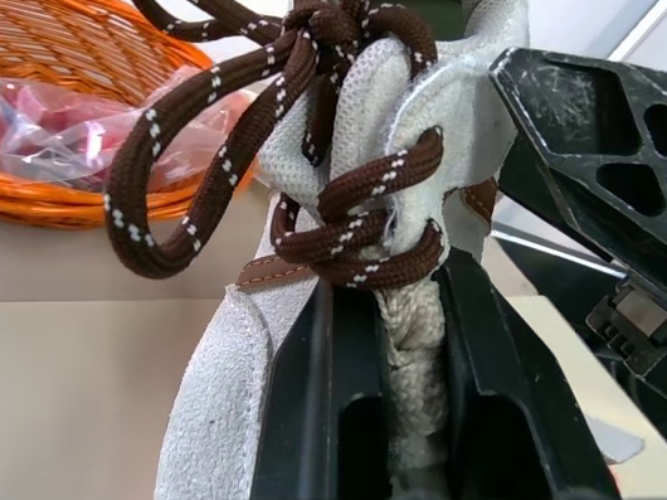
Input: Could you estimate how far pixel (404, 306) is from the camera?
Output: Maybe 6.8 centimeters.
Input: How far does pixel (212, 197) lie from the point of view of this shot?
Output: Somewhere near 6.6 centimeters.
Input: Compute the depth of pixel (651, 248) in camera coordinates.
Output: That's 6.6 centimeters.
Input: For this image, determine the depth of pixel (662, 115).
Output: I'd estimate 7.2 centimeters.
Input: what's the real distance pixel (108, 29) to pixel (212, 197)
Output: Estimated: 42.3 centimeters.
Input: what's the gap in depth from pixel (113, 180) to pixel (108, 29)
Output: 34.8 centimeters farther.
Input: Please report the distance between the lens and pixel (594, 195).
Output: Somewhere near 6.8 centimeters.
